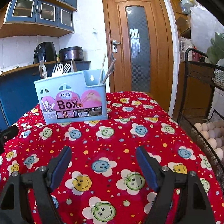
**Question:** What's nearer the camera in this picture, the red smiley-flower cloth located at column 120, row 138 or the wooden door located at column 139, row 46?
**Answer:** The red smiley-flower cloth

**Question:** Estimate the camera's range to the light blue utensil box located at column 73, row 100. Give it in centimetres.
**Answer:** 23.8 centimetres

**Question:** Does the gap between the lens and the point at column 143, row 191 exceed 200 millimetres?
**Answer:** Nope

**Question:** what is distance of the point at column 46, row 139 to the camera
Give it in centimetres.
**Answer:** 20.5 centimetres

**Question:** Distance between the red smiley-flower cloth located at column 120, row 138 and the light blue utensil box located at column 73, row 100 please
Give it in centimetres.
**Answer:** 13.8 centimetres

